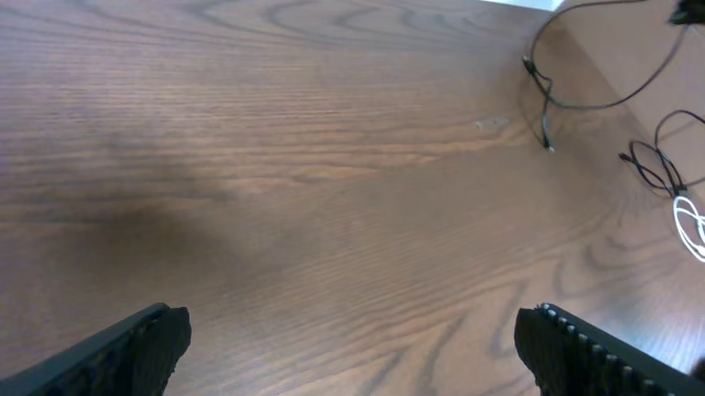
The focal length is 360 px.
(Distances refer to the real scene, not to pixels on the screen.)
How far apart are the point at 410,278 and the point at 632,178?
0.565 m

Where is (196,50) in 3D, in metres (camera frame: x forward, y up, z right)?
(0.388, 0.162, -0.173)

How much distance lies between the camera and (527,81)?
2.202ft

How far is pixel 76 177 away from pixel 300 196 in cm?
18.3

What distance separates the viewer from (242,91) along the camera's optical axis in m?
0.387

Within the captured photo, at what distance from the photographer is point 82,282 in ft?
0.824

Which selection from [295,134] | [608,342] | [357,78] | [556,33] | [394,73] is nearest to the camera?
[608,342]

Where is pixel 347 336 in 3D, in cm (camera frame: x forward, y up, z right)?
(31.1, -12.0, -0.7)

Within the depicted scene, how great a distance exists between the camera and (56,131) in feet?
0.955

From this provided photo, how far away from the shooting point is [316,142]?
1.299 ft

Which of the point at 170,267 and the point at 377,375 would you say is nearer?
the point at 170,267

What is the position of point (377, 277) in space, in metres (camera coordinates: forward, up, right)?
(0.350, -0.077, 0.021)

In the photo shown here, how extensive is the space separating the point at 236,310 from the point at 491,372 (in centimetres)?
25.4

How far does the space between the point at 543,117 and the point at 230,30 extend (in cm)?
53.0

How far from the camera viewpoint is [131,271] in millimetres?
267

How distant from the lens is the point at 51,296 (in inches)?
9.49

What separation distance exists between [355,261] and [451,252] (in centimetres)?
12.0

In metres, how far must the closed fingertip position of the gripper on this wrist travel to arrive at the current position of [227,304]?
0.220

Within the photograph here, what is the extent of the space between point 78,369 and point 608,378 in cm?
9.2

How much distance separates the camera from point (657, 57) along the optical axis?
763mm

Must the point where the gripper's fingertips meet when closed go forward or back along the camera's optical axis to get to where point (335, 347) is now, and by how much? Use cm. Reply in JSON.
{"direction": "forward", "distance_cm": 20.7}

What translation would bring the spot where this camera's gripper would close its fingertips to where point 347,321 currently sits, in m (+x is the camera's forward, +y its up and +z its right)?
(0.222, -0.075, -0.006)

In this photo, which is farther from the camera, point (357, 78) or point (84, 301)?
point (357, 78)

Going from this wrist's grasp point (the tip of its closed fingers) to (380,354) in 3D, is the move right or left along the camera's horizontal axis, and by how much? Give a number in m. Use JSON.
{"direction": "right", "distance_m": 0.023}

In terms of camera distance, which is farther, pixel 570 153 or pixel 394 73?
pixel 570 153

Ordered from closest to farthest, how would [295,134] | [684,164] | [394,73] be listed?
1. [295,134]
2. [394,73]
3. [684,164]

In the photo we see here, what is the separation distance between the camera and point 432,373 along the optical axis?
1.072 ft
